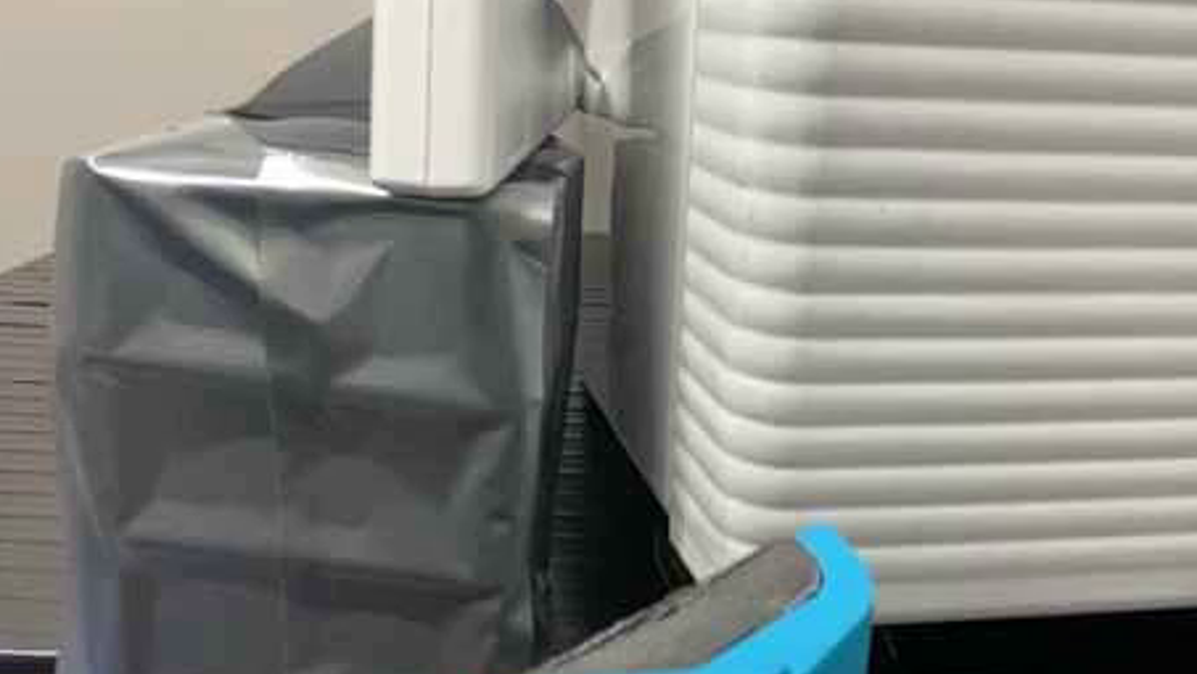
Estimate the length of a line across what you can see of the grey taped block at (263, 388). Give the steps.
Actual size ≈ 8.9 cm
Edges: (58, 380), (560, 401)
Size in pixels = sqrt((560 - 58)^2 + (401 - 380)^2) = 502 px
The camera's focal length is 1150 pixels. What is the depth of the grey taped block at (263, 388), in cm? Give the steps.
Distance from the camera = focal length * actual size / size in pixels = 1150 * 8.9 / 502 = 20.4 cm
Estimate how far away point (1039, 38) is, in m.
0.176
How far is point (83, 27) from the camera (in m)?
0.701
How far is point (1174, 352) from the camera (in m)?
0.194
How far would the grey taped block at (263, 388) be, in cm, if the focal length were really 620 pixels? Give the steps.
Distance from the camera = focal length * actual size / size in pixels = 620 * 8.9 / 502 = 11.0 cm
